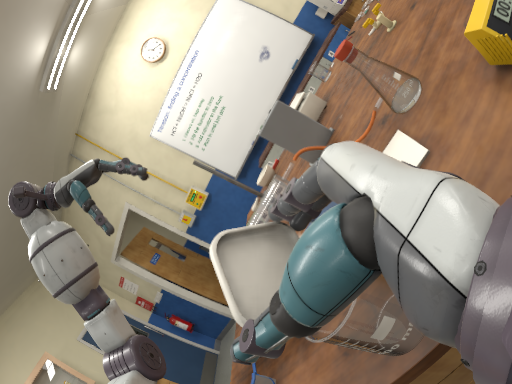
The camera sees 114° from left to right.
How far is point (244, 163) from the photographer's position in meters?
2.763

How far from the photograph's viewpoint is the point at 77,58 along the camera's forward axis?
6.635ft

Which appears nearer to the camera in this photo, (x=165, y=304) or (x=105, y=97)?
(x=105, y=97)

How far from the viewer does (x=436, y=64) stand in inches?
13.48

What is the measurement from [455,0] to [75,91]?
3.267 meters

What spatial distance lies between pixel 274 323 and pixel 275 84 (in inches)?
107.15

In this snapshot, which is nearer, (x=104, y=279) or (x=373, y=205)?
(x=373, y=205)

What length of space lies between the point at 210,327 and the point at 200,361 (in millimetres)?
607

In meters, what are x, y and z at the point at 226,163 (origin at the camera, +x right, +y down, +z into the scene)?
(-0.328, -0.317, 2.845)

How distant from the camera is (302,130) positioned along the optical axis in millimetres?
742

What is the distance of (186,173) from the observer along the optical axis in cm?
290.5

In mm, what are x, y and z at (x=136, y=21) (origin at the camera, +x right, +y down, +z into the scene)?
(-1378, -1966, 2303)

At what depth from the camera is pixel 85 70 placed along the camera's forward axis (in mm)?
2273

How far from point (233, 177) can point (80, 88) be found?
2.146m

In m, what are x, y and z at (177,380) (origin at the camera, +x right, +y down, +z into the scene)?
(-1.092, 2.623, 2.812)

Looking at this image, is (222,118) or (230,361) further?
(230,361)

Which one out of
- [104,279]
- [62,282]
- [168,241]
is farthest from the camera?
[168,241]

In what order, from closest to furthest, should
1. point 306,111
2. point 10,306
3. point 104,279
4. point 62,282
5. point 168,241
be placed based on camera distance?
point 62,282 → point 306,111 → point 10,306 → point 104,279 → point 168,241

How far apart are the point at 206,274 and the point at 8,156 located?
3.429m

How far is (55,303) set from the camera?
107.36 inches

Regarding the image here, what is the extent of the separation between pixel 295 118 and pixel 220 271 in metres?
0.622

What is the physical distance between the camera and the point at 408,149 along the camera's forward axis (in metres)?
0.345

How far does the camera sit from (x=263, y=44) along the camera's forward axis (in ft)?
7.909
